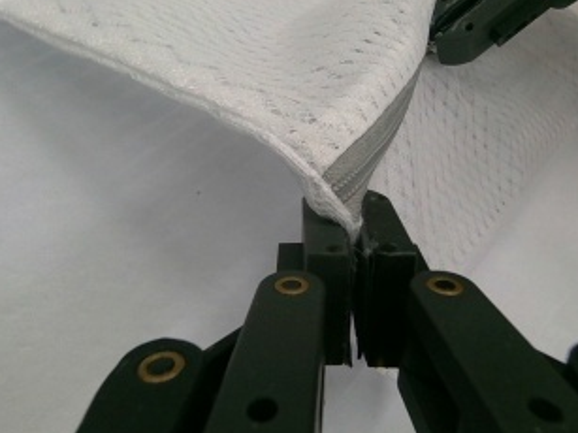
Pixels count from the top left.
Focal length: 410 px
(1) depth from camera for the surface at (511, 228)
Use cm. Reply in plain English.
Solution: From the viewpoint of this photo, the surface at (511, 228) is 18.4 cm away.
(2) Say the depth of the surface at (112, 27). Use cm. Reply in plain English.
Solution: From the viewpoint of this photo, the surface at (112, 27) is 12.6 cm away.
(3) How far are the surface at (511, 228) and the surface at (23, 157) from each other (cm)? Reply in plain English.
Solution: Taking depth into account, the surface at (511, 228) and the surface at (23, 157) are 19.2 cm apart.
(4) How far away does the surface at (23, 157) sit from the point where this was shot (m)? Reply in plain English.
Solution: The range from the camera to the surface at (23, 157) is 0.124 m.
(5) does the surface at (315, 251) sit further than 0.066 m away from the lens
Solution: yep
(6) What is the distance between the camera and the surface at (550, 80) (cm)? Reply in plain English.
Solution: The depth of the surface at (550, 80) is 22.6 cm.
